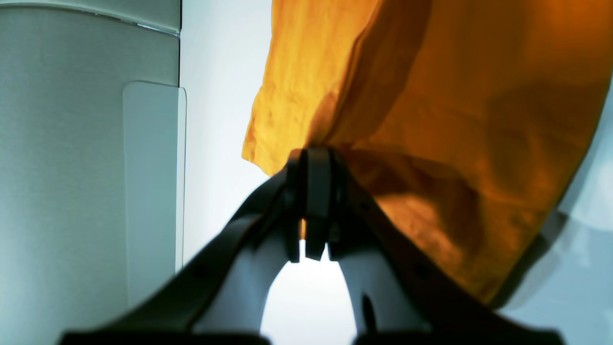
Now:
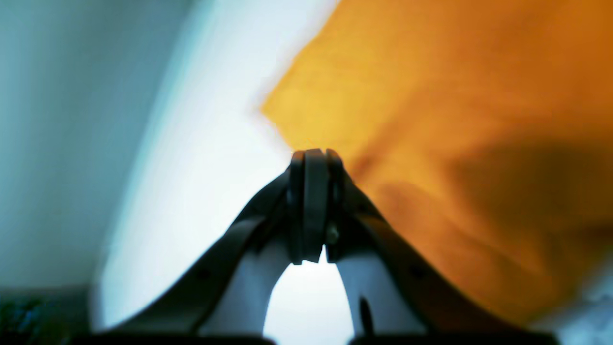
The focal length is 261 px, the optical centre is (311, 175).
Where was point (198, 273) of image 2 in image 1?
on the gripper
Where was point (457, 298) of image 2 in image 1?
on the gripper
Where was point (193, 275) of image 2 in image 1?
on the gripper
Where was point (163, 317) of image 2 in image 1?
on the gripper
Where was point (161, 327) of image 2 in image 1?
on the gripper
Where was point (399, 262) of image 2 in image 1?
on the gripper
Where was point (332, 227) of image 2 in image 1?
on the gripper
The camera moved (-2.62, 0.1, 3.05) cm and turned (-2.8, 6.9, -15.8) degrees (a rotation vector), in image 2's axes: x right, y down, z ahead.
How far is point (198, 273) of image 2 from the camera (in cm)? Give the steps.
Match in image 1: it moves with the camera, so can't triangulate
Depth by eye ≈ 6.0 cm
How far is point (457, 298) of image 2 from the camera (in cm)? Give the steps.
Match in image 1: it moves with the camera, so can't triangulate
Depth by eye ≈ 5.4 cm
